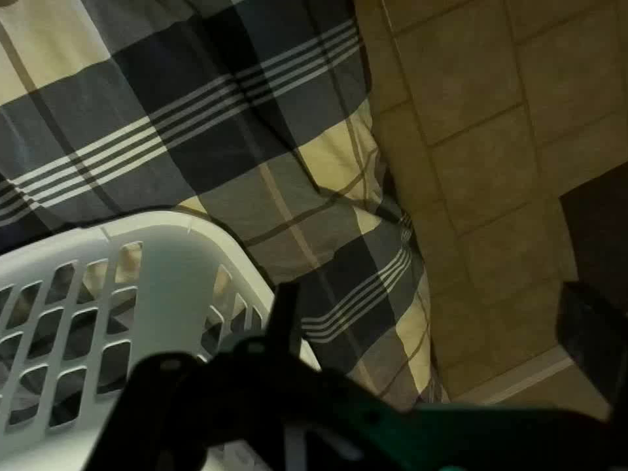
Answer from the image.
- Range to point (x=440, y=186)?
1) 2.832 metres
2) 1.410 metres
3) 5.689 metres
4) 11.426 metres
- 2
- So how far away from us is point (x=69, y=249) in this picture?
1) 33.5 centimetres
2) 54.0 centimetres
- 2
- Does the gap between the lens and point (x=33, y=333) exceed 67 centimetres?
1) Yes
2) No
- 2
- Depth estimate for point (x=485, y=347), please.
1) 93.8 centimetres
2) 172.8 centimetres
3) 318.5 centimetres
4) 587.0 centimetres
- 2
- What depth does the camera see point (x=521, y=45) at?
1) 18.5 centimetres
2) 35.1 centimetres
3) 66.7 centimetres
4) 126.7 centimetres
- 4
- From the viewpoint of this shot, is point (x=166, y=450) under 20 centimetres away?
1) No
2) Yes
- 2
